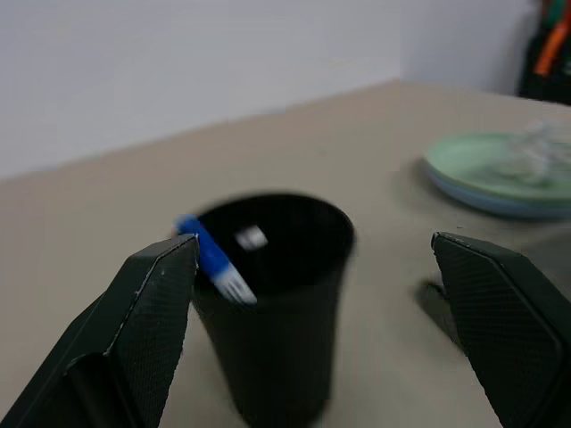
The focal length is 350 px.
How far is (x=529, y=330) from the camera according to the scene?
0.209ft

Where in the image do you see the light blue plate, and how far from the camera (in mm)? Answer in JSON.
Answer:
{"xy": [500, 204], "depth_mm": 328}

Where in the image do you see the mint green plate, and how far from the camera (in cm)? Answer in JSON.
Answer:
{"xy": [483, 169], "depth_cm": 39.6}

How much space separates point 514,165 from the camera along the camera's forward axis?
37.4cm

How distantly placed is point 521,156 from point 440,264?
1.166 ft

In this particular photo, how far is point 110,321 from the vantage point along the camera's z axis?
6.1 centimetres

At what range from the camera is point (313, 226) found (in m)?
0.184

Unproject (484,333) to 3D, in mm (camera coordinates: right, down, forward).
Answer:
(45, 27, 78)

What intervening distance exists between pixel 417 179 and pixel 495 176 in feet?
0.265

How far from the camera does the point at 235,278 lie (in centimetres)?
15.2

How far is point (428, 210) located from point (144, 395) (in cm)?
33.6

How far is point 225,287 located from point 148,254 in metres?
0.075

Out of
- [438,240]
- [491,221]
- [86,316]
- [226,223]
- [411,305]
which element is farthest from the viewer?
[491,221]

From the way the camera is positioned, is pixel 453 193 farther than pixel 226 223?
Yes

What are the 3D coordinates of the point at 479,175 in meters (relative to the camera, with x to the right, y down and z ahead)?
(0.216, -0.045, 0.389)

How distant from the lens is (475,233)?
0.320 meters

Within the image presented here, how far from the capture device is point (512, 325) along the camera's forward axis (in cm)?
6.8

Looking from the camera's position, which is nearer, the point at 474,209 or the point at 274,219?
the point at 274,219

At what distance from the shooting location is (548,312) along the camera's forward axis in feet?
0.203
